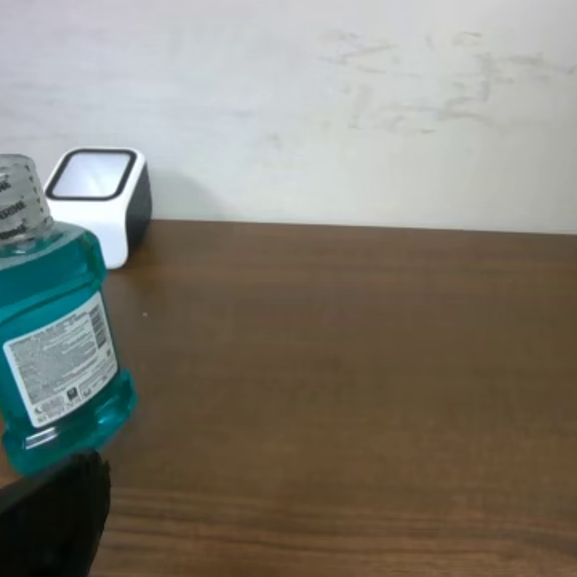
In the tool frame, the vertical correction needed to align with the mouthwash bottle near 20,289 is 3.2 cm down.
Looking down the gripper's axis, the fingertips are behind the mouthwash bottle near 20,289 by 15.1 cm.
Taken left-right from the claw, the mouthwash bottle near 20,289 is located 16.1 cm left.
